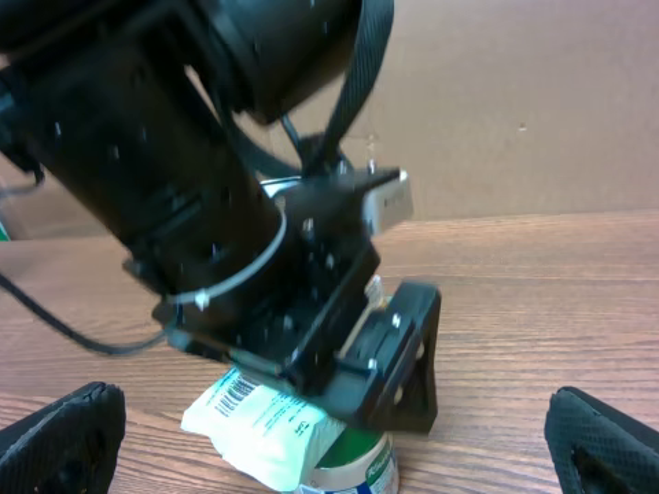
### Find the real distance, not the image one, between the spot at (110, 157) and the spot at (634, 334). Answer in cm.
Close to 39.3 centimeters.

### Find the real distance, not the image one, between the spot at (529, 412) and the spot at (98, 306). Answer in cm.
Close to 51.0 centimeters.

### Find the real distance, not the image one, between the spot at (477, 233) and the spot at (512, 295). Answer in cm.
Close to 14.2 centimeters.

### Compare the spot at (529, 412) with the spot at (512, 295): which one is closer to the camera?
The spot at (529, 412), I think.

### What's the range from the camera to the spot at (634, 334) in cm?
About 35.2 centimeters from the camera.

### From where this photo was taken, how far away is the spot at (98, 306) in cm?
It's 57.1 centimeters away.

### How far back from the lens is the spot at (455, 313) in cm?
The spot at (455, 313) sits about 42.0 centimeters away.

